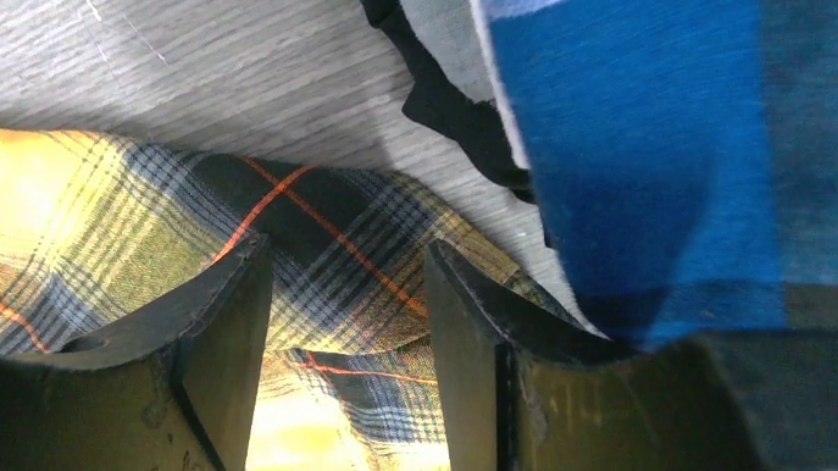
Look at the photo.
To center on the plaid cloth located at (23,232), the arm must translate left.
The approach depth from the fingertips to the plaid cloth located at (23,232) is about 1.1 cm.
